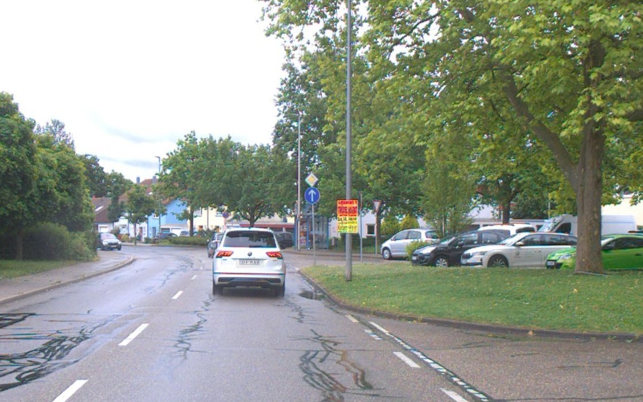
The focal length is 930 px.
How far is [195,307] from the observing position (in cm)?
1913

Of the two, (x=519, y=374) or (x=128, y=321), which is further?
(x=128, y=321)

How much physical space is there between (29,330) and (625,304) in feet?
33.0

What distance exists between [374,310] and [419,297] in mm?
1472

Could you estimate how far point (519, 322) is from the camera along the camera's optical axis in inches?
628

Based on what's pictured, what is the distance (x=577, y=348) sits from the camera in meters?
13.4

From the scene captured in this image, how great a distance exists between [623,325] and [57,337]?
8983 mm

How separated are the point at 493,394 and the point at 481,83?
18.7 metres

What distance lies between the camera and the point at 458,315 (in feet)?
54.9

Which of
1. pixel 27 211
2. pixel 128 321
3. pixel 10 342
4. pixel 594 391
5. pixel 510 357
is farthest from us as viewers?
pixel 27 211

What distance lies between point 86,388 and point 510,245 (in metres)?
24.8

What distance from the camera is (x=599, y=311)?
16137 millimetres

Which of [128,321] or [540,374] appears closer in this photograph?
[540,374]

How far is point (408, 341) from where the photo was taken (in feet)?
46.2

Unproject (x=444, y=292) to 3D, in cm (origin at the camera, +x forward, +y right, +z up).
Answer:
(2022, 265, -188)

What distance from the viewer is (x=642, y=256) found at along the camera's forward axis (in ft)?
98.5

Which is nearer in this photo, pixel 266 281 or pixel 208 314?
pixel 208 314

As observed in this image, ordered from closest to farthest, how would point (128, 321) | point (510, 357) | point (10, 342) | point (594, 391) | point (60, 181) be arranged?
point (594, 391) → point (510, 357) → point (10, 342) → point (128, 321) → point (60, 181)

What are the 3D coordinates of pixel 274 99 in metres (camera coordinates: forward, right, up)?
(69.83, -3.56, 7.23)

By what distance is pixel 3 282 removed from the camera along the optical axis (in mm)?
27040

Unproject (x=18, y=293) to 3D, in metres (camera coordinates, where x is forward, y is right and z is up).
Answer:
(22.98, -7.62, -2.22)

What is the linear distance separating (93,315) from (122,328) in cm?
228

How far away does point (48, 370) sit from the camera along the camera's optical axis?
1070 cm
